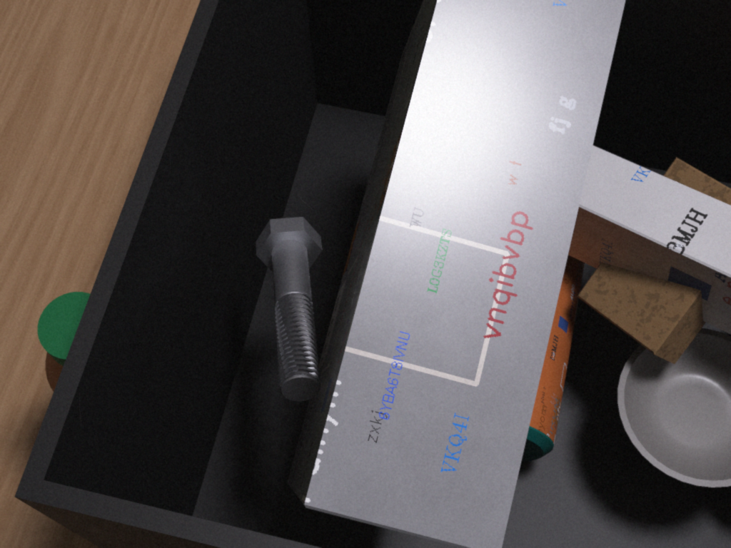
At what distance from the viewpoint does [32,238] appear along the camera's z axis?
1.943ft

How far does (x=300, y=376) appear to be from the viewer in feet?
1.261

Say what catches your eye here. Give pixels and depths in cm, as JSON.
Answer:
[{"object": "bowl", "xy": [682, 409], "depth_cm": 48.7}]

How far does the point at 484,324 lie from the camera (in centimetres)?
31.3

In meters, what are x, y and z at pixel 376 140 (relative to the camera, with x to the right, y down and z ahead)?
(0.007, -0.080, 0.611)

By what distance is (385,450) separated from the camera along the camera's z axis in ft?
0.997

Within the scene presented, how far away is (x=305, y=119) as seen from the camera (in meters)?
0.596

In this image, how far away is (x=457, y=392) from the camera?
0.309 metres

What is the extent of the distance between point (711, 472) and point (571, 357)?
10.9cm

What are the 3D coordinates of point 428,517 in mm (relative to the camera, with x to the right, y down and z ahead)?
(19, 73, 302)

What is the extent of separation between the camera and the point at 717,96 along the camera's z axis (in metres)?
0.526

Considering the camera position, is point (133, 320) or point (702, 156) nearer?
point (133, 320)

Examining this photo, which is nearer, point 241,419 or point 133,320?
point 133,320

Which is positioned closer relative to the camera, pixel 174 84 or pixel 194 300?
pixel 174 84

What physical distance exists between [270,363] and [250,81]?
0.168 meters

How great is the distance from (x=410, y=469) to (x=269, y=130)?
0.836ft

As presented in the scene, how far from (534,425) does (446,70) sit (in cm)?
21.3

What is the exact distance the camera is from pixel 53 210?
0.599 metres
